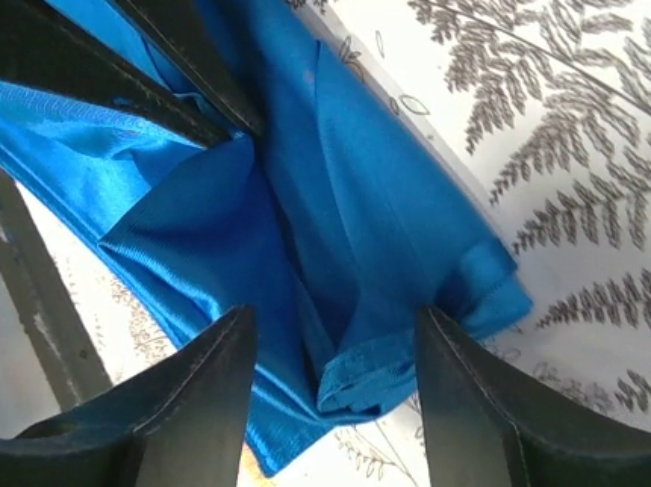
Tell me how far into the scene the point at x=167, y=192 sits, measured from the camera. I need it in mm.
Depth: 146 mm.
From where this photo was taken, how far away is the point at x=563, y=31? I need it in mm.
It's 114 mm away.
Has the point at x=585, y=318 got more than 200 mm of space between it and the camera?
Nope
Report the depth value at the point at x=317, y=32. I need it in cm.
16.1 cm, roughly.
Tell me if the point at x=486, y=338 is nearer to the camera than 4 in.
Nope
